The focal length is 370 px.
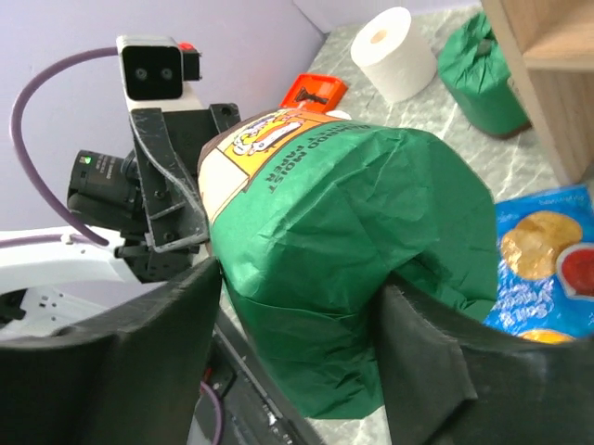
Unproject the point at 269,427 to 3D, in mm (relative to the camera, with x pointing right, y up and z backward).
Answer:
(-51, -308, -537)

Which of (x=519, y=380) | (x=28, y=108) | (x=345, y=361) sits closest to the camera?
(x=519, y=380)

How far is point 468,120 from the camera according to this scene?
509mm

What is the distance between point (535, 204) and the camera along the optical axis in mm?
392

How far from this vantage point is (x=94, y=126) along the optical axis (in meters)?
0.719

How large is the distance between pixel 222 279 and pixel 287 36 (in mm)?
891

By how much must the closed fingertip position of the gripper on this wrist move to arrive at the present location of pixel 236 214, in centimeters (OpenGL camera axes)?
(-1.8, 2.1, 2.3)

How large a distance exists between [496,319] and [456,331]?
0.338m

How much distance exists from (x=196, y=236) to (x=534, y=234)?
13.39 inches

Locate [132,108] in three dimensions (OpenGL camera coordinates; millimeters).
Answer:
(-128, 83, -269)

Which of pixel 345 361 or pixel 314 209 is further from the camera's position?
pixel 345 361

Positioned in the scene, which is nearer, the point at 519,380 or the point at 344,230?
the point at 519,380

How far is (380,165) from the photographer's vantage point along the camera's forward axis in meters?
0.107

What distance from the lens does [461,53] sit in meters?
0.432

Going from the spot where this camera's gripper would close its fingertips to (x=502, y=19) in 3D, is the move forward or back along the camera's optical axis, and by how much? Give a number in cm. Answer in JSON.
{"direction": "forward", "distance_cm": 9.3}

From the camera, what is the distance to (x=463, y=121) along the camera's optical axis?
0.534 m

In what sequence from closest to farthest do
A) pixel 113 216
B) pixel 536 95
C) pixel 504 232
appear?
pixel 536 95 → pixel 113 216 → pixel 504 232

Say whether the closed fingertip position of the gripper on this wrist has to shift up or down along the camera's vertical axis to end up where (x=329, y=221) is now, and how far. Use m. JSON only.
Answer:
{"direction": "up", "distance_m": 0.018}

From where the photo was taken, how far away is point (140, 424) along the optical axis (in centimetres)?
8.1

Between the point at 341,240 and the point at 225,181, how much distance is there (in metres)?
0.059

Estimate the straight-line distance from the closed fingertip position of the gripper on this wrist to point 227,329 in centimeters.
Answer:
60.4

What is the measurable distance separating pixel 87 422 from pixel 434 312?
0.075 meters

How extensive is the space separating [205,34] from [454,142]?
583 millimetres

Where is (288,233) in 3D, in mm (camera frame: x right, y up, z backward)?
(-4, -4, -103)

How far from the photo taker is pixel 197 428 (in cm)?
63.6

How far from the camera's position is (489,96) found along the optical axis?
1.344 feet

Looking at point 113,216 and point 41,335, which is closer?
point 113,216
